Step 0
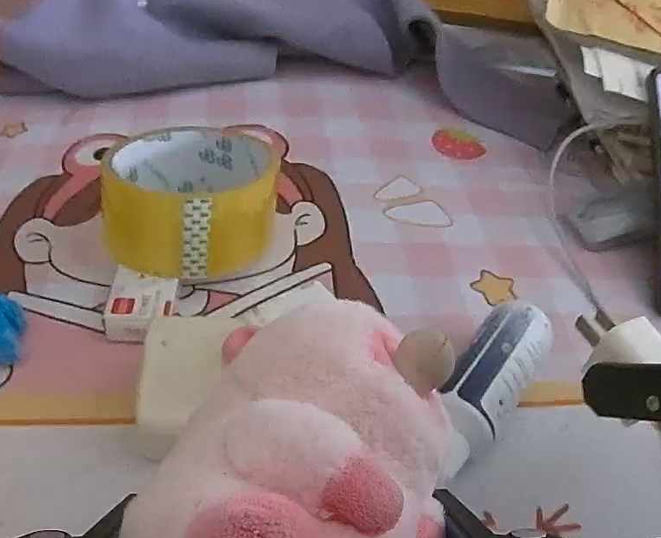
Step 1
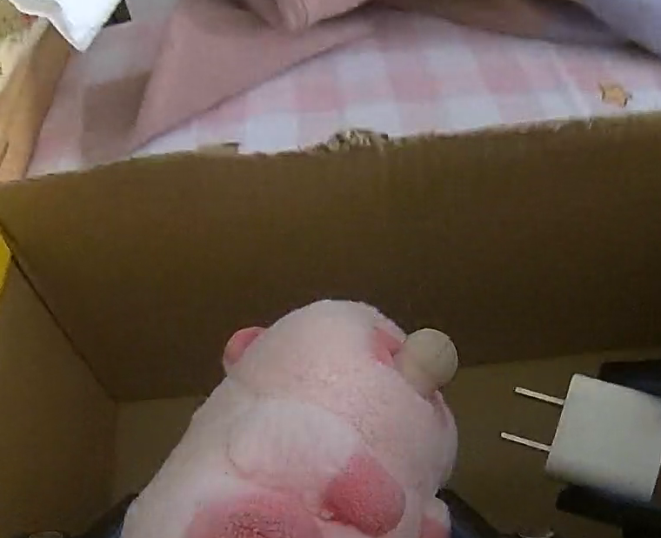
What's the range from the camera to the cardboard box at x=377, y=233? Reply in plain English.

Roughly 17.0 cm.

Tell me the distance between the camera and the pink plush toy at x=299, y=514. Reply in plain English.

Approximately 9.4 cm.

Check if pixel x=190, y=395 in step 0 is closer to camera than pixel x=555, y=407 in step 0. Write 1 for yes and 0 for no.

1

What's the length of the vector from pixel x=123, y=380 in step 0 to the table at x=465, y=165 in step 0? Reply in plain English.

It's about 25.7 cm.

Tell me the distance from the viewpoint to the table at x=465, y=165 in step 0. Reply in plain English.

The camera is 41.2 cm from the table at x=465, y=165 in step 0.

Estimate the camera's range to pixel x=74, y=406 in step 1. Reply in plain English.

It's roughly 19.1 cm from the lens.

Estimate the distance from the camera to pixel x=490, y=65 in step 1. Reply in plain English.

34.9 cm, roughly.

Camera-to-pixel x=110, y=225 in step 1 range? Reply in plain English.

Roughly 16.0 cm.

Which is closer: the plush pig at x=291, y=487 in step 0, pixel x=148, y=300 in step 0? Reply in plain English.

Should be the plush pig at x=291, y=487 in step 0.

